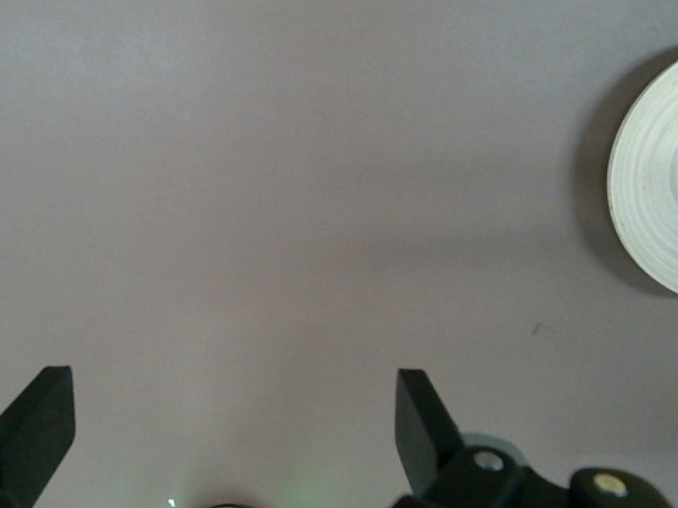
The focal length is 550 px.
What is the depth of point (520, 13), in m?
0.606
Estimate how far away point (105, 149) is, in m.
0.641
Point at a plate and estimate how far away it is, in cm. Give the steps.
Position in the image: (663, 167)
Endpoints: (662, 74), (662, 283)
Size in the image = 283 - 74 = 209 px
Real size ≈ 23.3 cm
Depth = focal length × real size / size in the image = 550 × 23.3 / 209 = 61.3 cm
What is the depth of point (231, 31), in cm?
61.4
